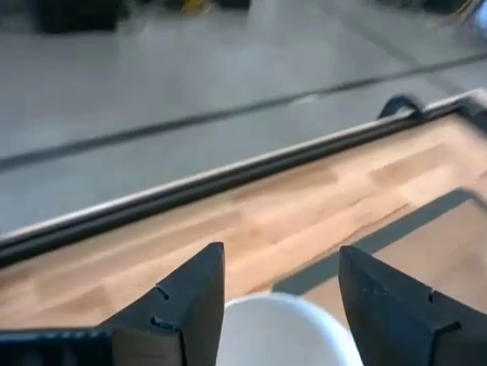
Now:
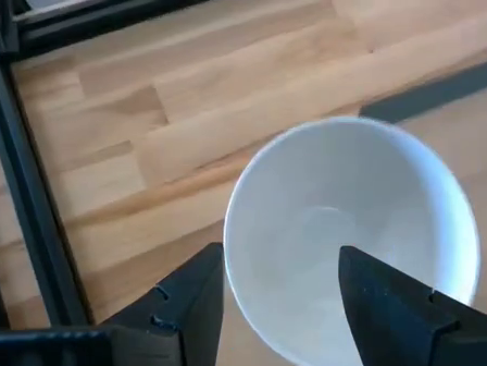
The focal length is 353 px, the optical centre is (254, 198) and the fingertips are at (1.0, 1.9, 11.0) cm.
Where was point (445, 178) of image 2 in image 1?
[345, 341]
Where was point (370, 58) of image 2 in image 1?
[271, 249]
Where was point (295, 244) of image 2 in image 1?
out of view
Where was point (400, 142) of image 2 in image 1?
[307, 313]
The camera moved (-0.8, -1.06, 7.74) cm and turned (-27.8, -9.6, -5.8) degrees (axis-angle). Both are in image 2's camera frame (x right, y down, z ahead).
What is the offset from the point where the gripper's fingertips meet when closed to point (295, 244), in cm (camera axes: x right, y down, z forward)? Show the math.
Match in image 1: out of view, so can't triangulate
Estimated depth ≈ 26.6 cm
Right of the camera = (x − centre x) × depth / focal length = (295 − 254) × 26.6 / 353 = 3.1 cm
Down from the camera = (y − centre y) × depth / focal length = (244 − 198) × 26.6 / 353 = 3.5 cm
Offset = (right, down, depth) − fingertips = (3.1, 3.5, 26.6) − (1.0, 1.9, 11.0) = (2.1, 1.6, 15.6) cm
Would closing now pinch that exact spot? no
